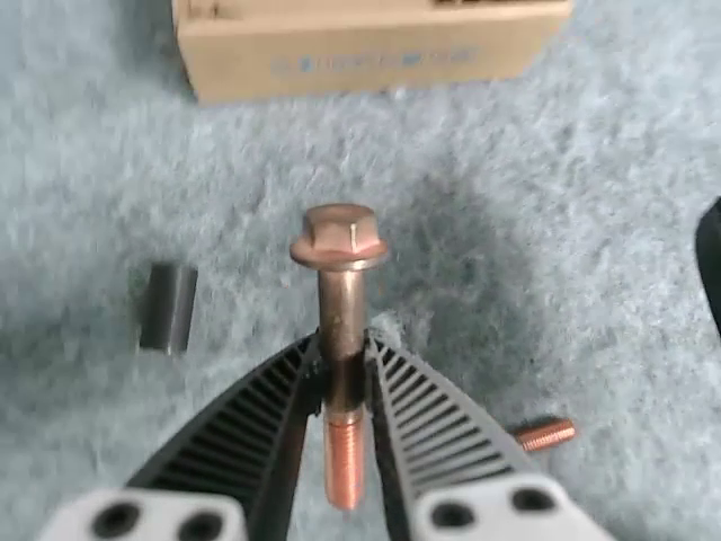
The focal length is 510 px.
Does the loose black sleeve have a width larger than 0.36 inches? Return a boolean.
True
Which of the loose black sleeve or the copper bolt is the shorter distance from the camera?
The copper bolt.
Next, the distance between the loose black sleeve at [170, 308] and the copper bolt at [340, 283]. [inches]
Around 5 inches.
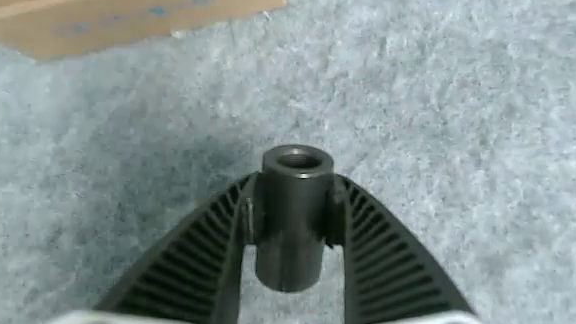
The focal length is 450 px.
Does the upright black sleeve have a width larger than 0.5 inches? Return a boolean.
True
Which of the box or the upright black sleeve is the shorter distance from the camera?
The upright black sleeve.
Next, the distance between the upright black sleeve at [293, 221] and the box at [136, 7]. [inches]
Around 6 inches.
